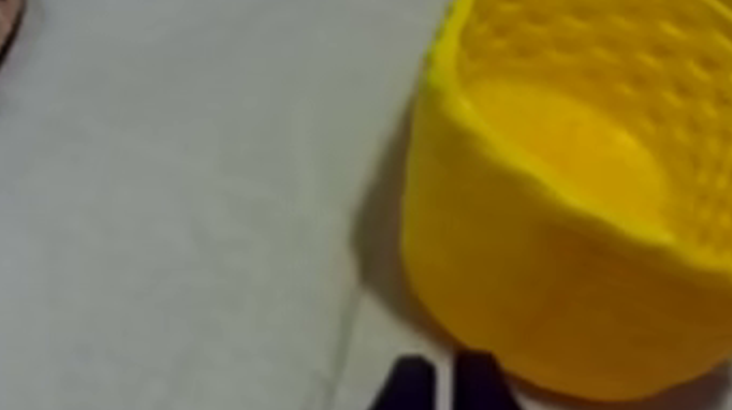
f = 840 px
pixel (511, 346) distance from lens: 29.7 cm.
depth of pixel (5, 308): 27.8 cm.
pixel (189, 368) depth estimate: 28.5 cm.
